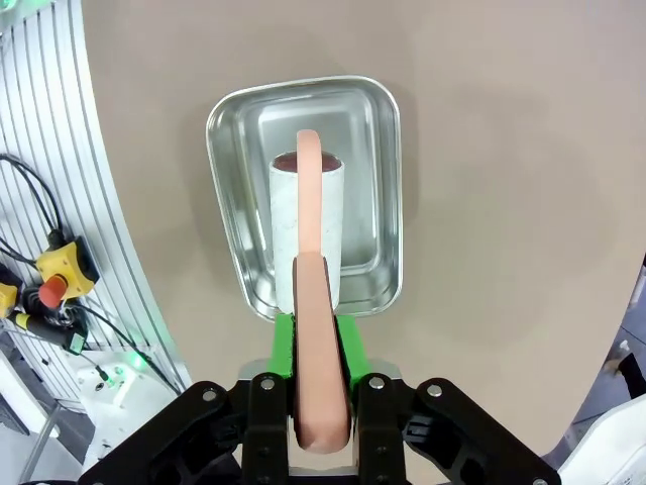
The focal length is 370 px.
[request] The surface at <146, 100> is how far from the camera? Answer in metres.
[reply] 0.264 metres.
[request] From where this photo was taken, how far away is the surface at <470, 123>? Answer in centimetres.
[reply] 27.8 centimetres.
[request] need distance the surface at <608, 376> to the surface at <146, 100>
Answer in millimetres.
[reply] 2551 millimetres.
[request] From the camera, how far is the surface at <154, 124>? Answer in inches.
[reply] 10.8 inches.
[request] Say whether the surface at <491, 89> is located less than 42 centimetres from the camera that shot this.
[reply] Yes.
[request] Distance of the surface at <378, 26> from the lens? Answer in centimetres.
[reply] 24.3 centimetres.
